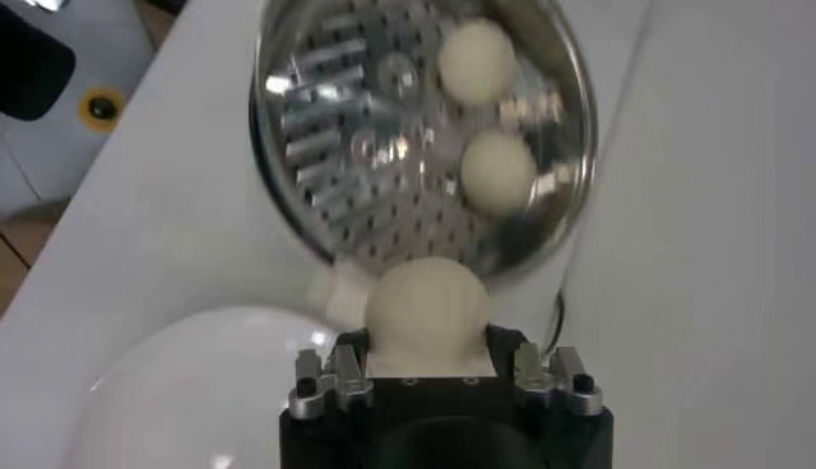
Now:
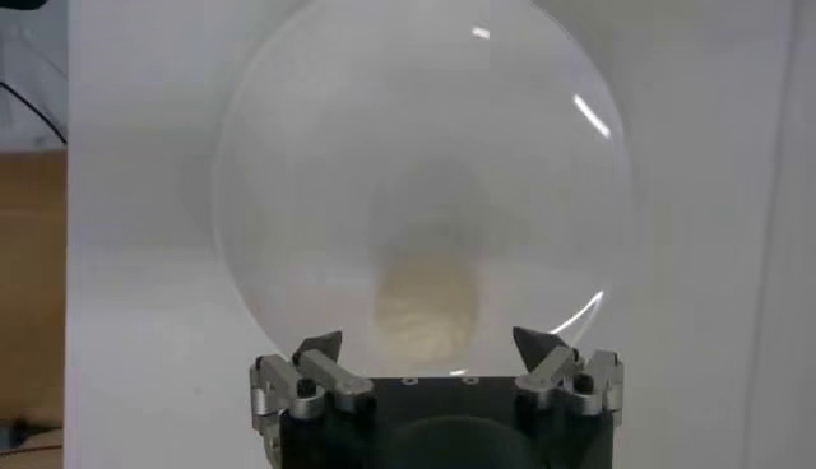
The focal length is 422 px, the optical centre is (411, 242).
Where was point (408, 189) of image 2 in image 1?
[222, 434]
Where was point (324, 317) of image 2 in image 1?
out of view
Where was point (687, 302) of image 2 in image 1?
out of view
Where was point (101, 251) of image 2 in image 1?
out of view
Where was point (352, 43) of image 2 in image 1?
[216, 335]
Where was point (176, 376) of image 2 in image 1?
out of view
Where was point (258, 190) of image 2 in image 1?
[108, 417]
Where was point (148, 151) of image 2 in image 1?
[39, 370]
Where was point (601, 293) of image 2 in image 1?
out of view
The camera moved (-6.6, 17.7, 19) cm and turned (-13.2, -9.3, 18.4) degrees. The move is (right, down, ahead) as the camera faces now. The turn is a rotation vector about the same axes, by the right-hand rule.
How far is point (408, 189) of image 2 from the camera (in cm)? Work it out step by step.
Match in image 1: (222, 434)
Lens distortion: small
With the camera's turn undone = (222, 434) rotated by (13.2, 9.3, -18.4) degrees = (356, 354)
Disparity in y = 354 - 189 = 165 px
Pixels from centre = 354 - 242 = 112 px
Depth = (focal length · move down - pixels from centre · move ahead) / disparity = (422 · 17.7 - 112 · 19) / 165 = (7469.4 - 2128) / 165 = 5341.4 / 165 = 32.4 cm
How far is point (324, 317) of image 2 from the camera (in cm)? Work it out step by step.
Match in image 1: out of view, so can't triangulate
Depth by eye ≈ 30.9 cm
